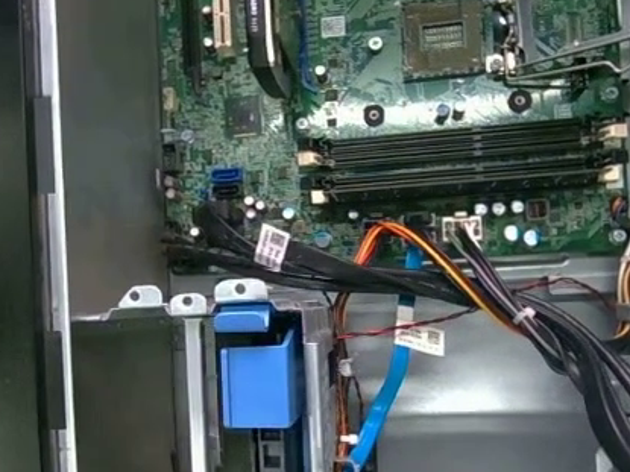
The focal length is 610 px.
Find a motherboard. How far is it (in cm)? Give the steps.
Position in the image: (346, 91)
Endpoints: (163, 91), (623, 91)
Span in pixels = 623 - 163 = 460 px
Physical span ≈ 24.4 cm
Distance = focal length × physical span / span in pixels = 610 × 24.4 / 460 = 32.4 cm
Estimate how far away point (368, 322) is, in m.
0.338
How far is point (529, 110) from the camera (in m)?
0.312
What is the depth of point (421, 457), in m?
0.339
